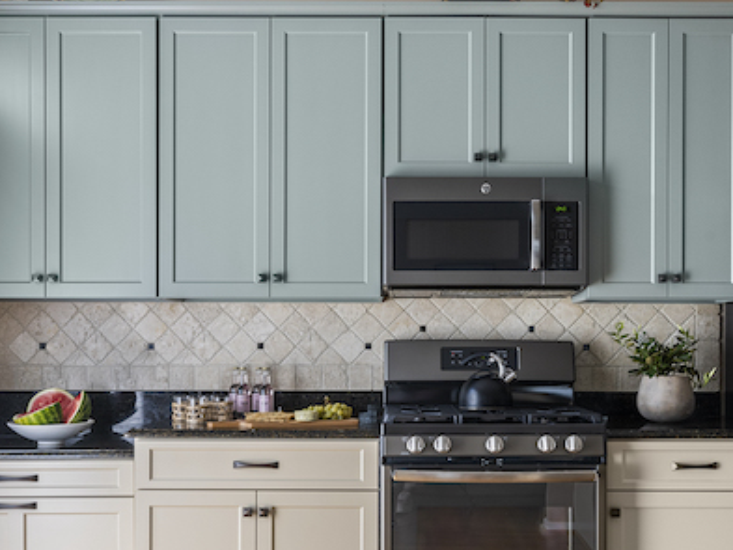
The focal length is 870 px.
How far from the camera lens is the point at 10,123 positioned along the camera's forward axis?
11.0 feet

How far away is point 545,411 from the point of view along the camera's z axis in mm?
3043

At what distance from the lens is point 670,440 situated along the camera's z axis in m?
2.86

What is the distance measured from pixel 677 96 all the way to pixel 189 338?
2.10 metres

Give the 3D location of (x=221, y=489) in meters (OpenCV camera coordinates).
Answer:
(-0.49, 0.72, 2.93)

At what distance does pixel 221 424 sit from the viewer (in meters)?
3.17

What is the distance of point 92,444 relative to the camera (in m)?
3.17

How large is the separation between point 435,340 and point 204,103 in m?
1.24

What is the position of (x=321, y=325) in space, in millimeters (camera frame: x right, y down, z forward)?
(-178, 208, 3559)

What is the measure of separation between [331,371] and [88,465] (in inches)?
39.1

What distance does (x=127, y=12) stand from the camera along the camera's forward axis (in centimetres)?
332

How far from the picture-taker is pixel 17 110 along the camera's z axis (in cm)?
334

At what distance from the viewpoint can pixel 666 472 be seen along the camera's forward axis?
113 inches

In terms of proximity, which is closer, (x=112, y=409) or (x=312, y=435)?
(x=312, y=435)

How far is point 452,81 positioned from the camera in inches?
127

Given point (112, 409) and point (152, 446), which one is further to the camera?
point (112, 409)

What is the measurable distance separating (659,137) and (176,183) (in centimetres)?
176

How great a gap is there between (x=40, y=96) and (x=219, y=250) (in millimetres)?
856

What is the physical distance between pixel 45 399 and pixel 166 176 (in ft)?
3.06

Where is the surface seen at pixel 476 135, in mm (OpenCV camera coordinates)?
(404, -504, 3210)

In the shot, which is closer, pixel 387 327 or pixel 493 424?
pixel 493 424
